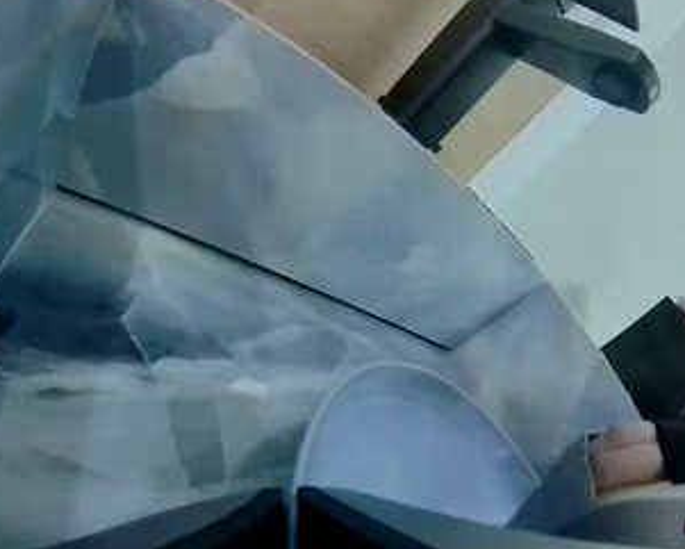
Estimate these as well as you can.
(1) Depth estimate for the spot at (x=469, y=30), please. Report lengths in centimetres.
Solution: approximately 21.8 cm
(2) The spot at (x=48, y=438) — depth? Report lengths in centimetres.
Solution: approximately 8.0 cm
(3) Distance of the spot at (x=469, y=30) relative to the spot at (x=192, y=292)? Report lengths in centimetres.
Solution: approximately 25.4 cm
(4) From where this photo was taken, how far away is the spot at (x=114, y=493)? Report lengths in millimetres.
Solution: approximately 84 mm
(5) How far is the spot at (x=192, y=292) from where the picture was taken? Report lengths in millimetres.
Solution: approximately 182 mm
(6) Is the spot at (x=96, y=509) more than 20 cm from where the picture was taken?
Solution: no
